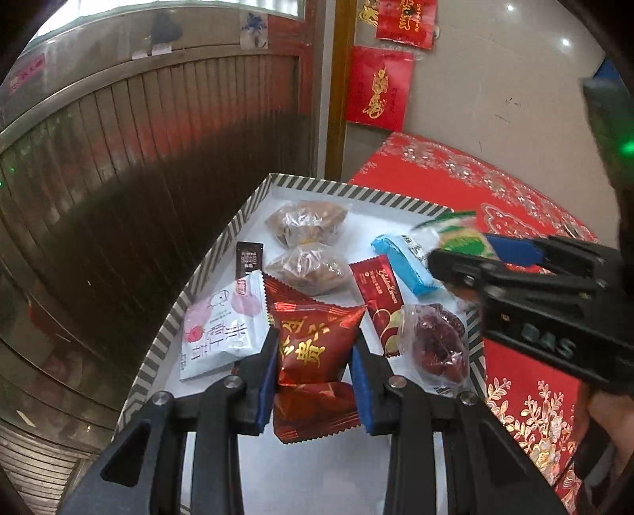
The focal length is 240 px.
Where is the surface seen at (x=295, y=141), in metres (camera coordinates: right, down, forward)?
(-0.045, -0.331, 0.551)

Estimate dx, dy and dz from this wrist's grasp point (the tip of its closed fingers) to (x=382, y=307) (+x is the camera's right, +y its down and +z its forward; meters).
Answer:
(0.051, -0.009, 0.041)

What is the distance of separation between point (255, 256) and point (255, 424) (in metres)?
0.17

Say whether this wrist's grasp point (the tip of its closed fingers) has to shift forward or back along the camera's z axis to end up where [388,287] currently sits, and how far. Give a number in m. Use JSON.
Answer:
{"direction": "forward", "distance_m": 0.048}

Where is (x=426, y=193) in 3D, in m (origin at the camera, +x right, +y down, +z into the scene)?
(0.178, -0.123, 0.337)

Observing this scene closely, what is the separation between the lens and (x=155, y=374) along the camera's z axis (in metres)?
0.13

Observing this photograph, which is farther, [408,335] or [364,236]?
[364,236]

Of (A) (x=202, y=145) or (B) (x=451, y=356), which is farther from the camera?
(A) (x=202, y=145)

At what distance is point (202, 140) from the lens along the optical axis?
30.2 centimetres

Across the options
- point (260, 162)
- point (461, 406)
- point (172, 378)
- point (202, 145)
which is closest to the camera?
point (461, 406)

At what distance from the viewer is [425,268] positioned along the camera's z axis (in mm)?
200

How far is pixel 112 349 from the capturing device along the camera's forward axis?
0.26 meters

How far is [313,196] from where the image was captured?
275 mm

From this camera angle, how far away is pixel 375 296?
0.576ft

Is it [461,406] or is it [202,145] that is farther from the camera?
[202,145]

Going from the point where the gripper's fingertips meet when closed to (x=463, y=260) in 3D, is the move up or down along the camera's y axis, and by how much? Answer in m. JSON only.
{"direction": "up", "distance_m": 0.041}

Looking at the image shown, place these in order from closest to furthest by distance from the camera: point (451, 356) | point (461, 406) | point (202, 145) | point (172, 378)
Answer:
1. point (461, 406)
2. point (451, 356)
3. point (172, 378)
4. point (202, 145)

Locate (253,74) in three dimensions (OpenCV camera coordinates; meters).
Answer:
(-0.107, -0.351, 0.315)

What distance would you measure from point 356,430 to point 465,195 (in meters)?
0.41

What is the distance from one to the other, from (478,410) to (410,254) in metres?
0.17

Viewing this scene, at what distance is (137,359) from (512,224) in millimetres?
682

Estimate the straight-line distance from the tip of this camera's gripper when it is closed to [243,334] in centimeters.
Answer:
4.1

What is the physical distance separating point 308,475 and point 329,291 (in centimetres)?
14.3

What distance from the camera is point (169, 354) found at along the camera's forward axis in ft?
0.47

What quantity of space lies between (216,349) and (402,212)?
0.24m

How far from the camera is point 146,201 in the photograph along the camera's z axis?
0.26 metres

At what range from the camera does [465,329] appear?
0.17 m
